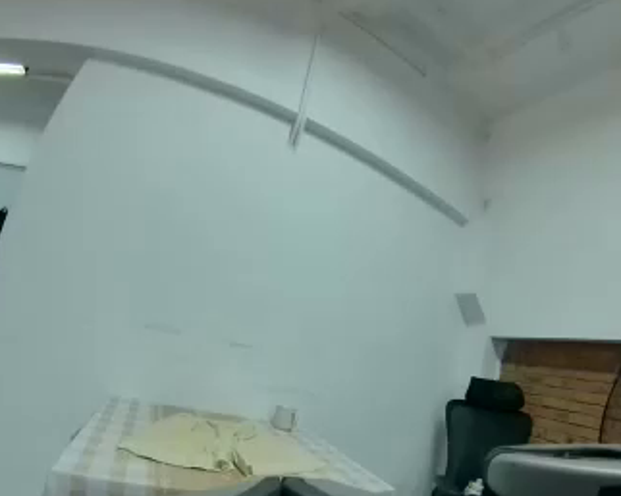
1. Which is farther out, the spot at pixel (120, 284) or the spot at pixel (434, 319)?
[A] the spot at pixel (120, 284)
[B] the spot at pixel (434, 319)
[B] the spot at pixel (434, 319)
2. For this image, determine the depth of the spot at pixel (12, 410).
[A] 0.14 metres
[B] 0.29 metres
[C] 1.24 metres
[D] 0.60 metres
[D] 0.60 metres
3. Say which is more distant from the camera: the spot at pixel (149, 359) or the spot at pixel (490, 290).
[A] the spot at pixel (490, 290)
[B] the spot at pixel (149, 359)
[A] the spot at pixel (490, 290)
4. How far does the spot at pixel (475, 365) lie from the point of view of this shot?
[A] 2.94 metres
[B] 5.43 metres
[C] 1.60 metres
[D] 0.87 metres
[C] 1.60 metres
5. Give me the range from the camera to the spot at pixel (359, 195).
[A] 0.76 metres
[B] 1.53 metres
[B] 1.53 metres
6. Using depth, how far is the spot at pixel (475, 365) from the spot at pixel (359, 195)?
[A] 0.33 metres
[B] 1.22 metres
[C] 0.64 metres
[B] 1.22 metres
